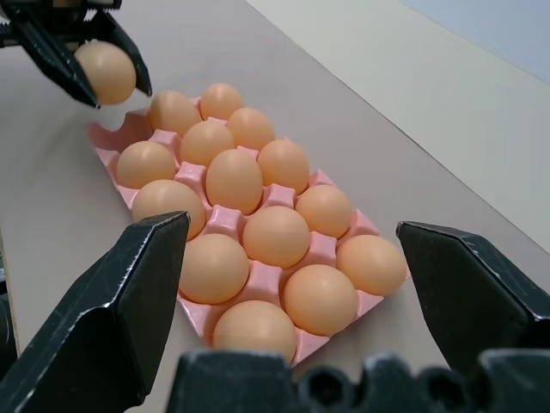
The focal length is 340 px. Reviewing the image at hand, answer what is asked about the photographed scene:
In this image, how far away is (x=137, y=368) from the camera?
63 millimetres

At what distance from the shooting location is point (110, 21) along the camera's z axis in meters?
0.259

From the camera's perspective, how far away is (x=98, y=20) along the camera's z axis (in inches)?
10.04

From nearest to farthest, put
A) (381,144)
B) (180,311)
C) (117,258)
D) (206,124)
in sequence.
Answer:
(117,258)
(180,311)
(206,124)
(381,144)

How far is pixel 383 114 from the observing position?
0.404 meters

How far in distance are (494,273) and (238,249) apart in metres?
0.137

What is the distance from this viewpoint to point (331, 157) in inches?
13.05

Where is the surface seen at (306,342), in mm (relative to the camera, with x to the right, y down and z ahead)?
(18, 70, 174)

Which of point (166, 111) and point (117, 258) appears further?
point (166, 111)

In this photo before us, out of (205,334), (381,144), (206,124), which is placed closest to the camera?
(205,334)

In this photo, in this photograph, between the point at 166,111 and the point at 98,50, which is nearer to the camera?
the point at 98,50

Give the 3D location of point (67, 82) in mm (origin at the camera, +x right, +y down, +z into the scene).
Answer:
(-132, -80, 218)

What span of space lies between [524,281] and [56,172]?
298 millimetres

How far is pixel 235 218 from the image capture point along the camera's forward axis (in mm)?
213

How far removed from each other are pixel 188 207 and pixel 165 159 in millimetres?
46

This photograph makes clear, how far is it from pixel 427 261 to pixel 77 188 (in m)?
0.255

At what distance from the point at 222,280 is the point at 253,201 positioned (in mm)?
68

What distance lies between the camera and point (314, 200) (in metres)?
0.226

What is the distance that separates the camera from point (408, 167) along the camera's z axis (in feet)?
1.111

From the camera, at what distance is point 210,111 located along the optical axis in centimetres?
29.6

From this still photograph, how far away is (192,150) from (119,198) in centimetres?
7.0

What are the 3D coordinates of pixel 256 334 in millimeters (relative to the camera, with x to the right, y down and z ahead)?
(-7, 62, 163)

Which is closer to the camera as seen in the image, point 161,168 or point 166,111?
point 161,168
